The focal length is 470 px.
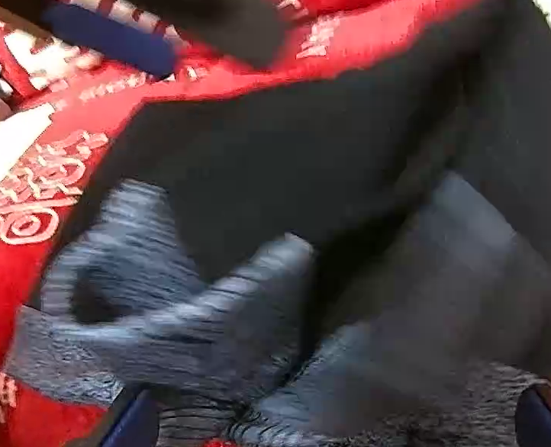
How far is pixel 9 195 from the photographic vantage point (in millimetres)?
502

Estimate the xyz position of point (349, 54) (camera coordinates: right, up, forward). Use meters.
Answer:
(0.064, 0.154, 0.405)

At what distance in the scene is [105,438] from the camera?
0.292 ft

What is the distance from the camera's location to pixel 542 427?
8.6 centimetres

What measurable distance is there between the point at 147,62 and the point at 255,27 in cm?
10.1

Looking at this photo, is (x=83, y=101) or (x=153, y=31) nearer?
(x=153, y=31)

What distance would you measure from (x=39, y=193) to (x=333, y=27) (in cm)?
36.7

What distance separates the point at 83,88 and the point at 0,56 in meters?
0.245

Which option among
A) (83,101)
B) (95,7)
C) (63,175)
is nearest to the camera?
(95,7)

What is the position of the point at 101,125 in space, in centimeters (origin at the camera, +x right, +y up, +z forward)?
(-21.7, 12.2, 54.8)

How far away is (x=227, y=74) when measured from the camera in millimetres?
494

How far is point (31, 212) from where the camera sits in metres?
0.459

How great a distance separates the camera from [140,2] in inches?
3.25

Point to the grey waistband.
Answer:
(194, 321)

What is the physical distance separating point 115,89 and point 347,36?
1.128 ft

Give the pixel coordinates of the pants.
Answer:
(316, 168)

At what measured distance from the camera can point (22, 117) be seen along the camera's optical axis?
0.665 meters

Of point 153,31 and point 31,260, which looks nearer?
point 153,31

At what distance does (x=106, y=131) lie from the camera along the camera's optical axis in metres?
0.533
